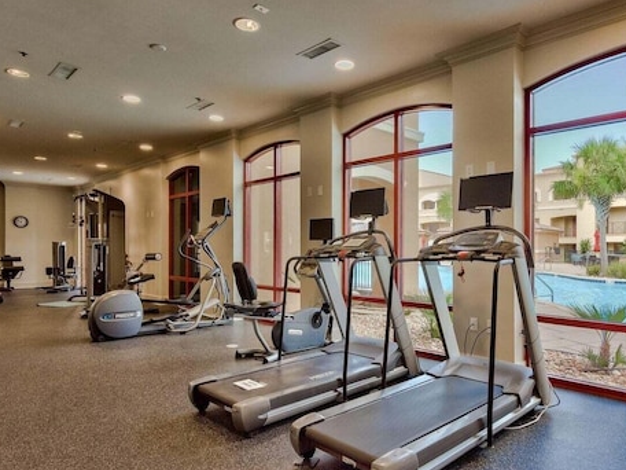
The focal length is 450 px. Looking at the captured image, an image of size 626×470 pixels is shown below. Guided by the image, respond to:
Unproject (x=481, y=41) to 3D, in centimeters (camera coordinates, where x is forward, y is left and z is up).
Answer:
(441, -170, 195)

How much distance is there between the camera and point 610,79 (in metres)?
3.91

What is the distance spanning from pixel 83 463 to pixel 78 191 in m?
14.8

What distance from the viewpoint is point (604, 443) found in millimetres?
2879

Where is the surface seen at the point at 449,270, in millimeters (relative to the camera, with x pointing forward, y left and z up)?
(5188, -1621, -413)

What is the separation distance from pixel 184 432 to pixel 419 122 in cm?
424

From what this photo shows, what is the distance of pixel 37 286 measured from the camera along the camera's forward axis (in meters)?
15.0

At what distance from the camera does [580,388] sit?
3.93m

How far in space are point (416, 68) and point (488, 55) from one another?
97 centimetres

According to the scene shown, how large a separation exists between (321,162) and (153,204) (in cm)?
619

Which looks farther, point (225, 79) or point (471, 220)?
point (225, 79)

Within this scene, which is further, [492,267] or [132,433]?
[492,267]

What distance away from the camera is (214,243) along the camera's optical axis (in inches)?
349

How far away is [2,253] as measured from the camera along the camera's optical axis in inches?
596

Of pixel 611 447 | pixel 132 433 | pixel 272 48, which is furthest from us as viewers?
pixel 272 48

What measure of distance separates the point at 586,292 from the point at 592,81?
200 centimetres

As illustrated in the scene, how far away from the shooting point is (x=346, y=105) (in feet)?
20.6

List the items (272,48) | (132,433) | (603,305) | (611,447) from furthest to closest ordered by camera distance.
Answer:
1. (272,48)
2. (603,305)
3. (132,433)
4. (611,447)

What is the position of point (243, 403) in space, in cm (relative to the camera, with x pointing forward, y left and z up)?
(323, 48, -118)

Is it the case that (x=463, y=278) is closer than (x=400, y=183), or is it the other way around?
(x=463, y=278)

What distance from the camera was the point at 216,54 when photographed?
16.5 feet

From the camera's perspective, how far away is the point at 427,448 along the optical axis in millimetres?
2455

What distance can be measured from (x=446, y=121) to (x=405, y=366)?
287cm
